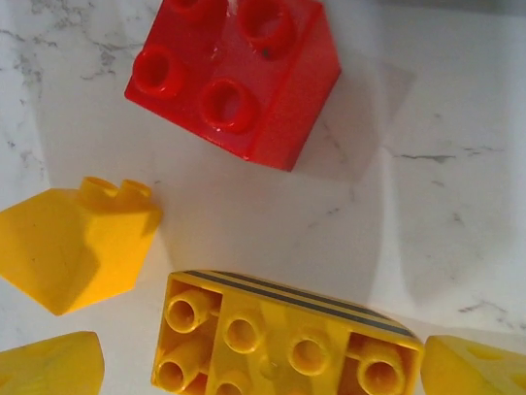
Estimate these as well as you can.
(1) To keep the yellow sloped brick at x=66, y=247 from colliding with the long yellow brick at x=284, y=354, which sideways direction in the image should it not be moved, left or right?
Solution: Right.
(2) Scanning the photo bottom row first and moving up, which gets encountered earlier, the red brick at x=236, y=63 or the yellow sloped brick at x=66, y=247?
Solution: The yellow sloped brick.
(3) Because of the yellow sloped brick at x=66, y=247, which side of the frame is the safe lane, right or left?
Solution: Right.
